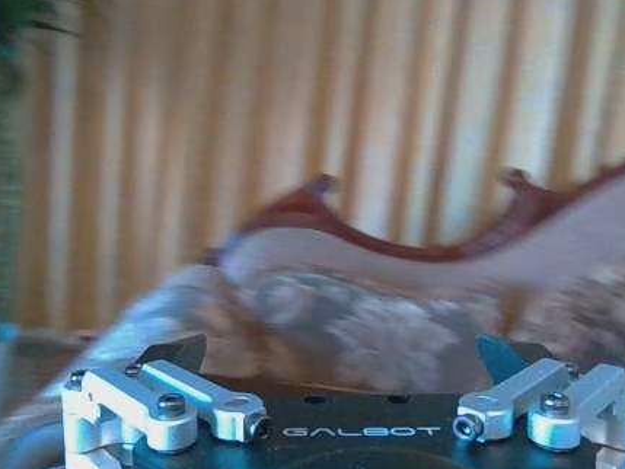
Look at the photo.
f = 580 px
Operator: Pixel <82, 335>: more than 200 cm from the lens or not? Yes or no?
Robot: Yes.
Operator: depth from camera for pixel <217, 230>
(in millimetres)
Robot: 2271 mm from the camera.
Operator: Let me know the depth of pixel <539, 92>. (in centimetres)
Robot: Close to 208.6 cm.
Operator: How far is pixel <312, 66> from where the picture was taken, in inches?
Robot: It's about 84.1 in away.
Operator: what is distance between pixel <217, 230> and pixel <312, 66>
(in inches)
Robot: My estimate is 28.9 in.
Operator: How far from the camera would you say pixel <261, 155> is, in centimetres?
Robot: 221.5 cm or so.
